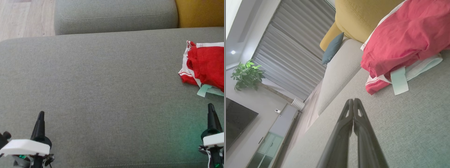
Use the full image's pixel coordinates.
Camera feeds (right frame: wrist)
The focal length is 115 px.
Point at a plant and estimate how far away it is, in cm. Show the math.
Location: (247, 74)
Opposite edges: (238, 90), (255, 65)
Size in pixels = sqrt((255 - 238)^2 + (90 - 65)^2) = 30 px
Real size ≈ 76.2 cm
Depth = focal length * real size / size in pixels = 115 * 76.2 / 30 = 292.1 cm
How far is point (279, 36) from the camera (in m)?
3.35
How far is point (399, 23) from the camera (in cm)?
22.4
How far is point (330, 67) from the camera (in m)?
1.27
